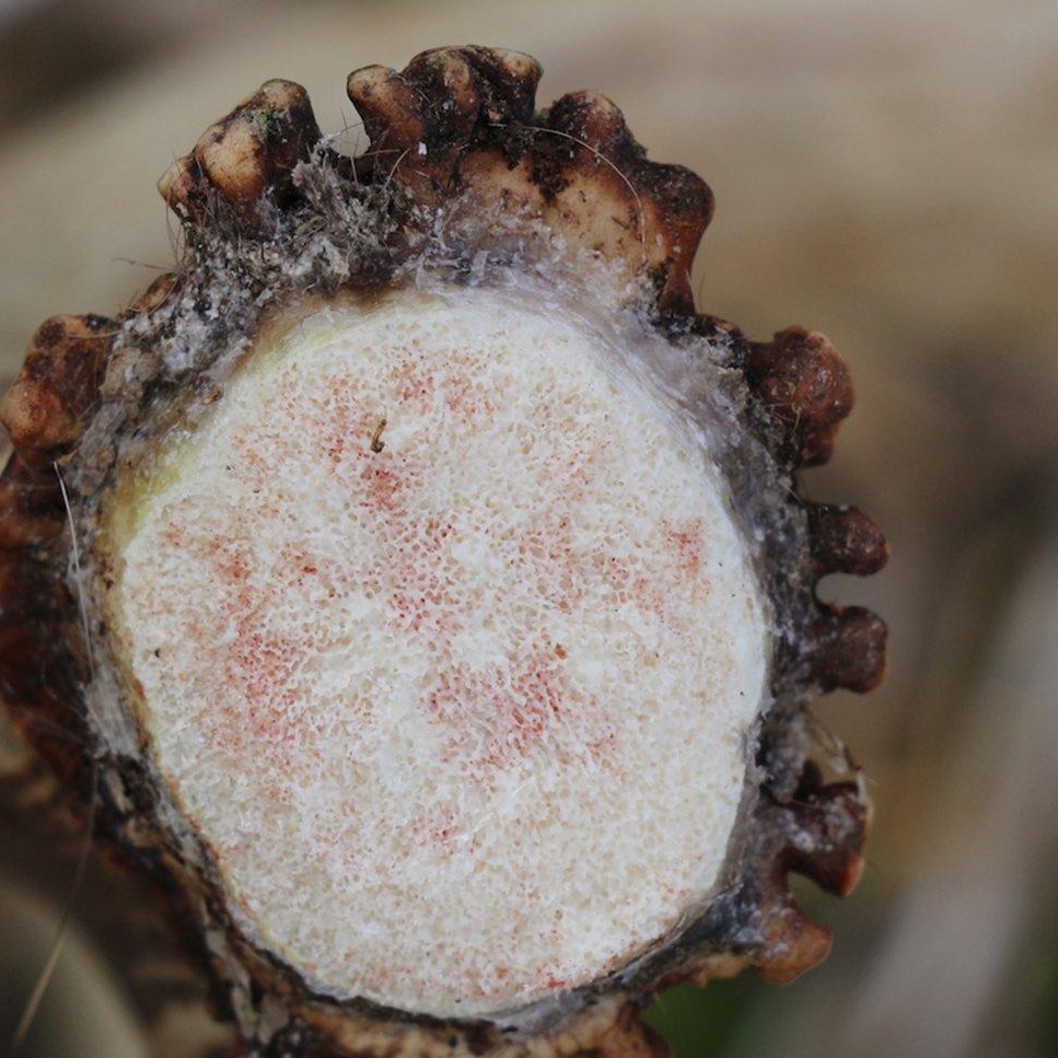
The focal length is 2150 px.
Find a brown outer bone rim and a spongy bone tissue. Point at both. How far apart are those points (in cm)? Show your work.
Brown outer bone rim: at (49, 649), depth ~ 10.2 cm
Spongy bone tissue: at (445, 651), depth ~ 9.9 cm
Offset across the image ~ 1.9 cm
Depth offset = 10.2 - 9.9 = 0.3 cm
Distance = sqrt(offset across the image**2 + depth offset**2) = sqrt(1.9**2 + 0.3**2) = 1.9 cm
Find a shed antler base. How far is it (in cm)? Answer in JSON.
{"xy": [434, 600], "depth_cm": 9.9}
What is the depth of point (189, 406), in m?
0.10
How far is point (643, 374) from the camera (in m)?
0.10
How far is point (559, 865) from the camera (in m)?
0.10
